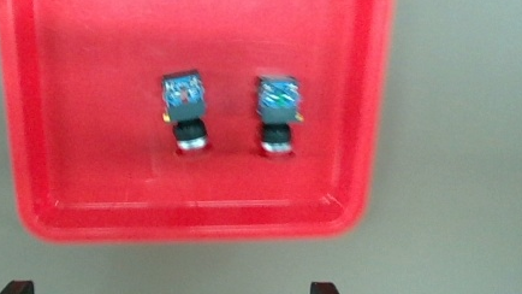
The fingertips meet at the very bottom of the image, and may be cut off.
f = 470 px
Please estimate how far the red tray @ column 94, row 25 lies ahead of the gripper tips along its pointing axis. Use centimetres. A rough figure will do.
approx. 25 cm
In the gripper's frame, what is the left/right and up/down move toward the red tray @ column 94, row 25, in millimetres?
left 85 mm, then up 119 mm
